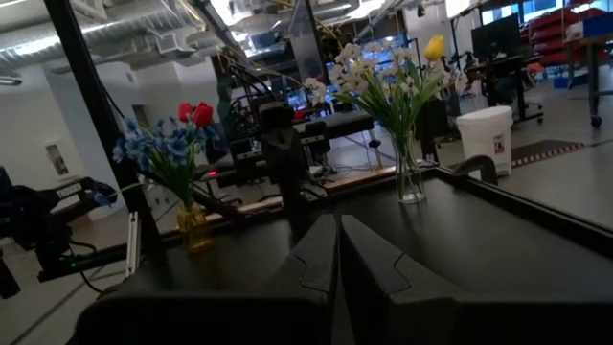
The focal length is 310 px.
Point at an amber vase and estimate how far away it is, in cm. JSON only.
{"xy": [190, 216], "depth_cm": 67.6}
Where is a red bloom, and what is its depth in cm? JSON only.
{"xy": [203, 113], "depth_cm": 59.3}
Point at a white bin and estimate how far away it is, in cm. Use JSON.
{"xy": [484, 126], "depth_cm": 260.7}
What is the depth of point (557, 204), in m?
2.08
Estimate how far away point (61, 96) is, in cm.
479.4
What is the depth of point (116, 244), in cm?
79.2
